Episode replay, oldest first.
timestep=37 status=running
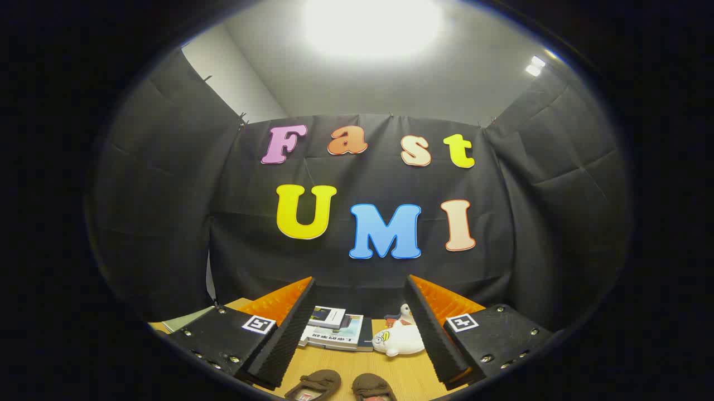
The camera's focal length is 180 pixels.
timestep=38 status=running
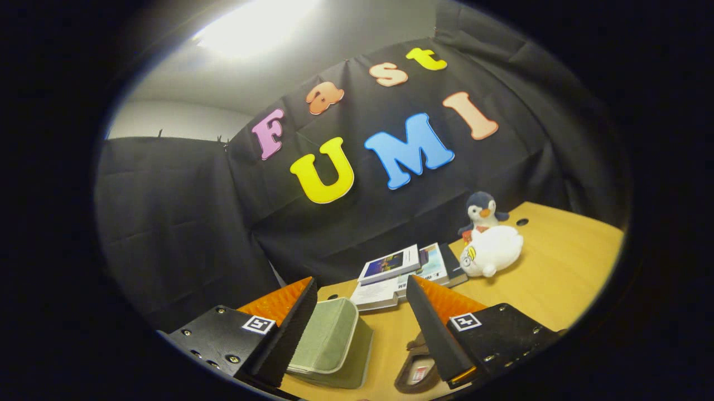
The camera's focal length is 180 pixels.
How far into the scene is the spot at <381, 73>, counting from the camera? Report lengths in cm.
76.1 cm
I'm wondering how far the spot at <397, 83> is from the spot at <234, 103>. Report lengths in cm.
281.1 cm
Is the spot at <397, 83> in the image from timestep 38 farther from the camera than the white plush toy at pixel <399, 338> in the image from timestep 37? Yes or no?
yes
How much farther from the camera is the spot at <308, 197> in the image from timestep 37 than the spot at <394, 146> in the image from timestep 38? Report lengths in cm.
13.0 cm
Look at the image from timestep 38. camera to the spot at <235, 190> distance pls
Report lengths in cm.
102.2 cm
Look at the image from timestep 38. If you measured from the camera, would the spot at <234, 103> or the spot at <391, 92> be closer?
the spot at <391, 92>
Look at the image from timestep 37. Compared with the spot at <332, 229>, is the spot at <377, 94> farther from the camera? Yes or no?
yes
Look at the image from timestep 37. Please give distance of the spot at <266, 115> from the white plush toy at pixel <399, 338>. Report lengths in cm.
315.9 cm
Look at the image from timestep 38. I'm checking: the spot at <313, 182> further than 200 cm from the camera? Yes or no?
no
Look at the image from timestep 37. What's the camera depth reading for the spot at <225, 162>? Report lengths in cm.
95.9 cm
